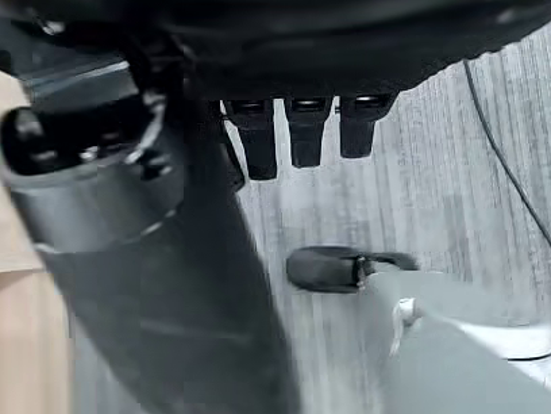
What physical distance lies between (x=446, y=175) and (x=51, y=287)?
0.61 m

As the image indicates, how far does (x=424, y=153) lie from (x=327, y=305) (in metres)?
0.26

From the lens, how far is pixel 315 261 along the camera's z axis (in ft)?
1.91

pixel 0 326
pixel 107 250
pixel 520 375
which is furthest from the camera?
pixel 0 326

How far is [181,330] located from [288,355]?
1.21 inches

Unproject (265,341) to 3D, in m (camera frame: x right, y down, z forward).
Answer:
(-0.002, 0.027, 0.082)

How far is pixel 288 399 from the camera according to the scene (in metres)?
0.09

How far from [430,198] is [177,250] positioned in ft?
1.90

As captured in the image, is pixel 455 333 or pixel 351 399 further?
pixel 351 399

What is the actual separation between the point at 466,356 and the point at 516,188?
0.44 meters

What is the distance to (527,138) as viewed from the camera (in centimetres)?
58.0

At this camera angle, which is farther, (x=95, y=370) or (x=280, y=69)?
(x=95, y=370)

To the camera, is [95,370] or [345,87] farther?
[95,370]

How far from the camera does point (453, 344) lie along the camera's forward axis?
234 mm

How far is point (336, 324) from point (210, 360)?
555 millimetres

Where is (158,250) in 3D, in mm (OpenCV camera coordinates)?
(-18, 7, 62)

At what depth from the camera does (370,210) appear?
1.974ft

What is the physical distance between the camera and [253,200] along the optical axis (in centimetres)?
62.7

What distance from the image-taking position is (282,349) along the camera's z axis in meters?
0.09

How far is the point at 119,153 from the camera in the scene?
2.10 inches

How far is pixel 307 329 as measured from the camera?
60.9 centimetres

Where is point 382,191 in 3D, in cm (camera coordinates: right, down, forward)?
(15.7, -2.3, 60.0)

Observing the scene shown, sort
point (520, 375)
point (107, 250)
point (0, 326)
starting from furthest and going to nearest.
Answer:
point (0, 326), point (520, 375), point (107, 250)
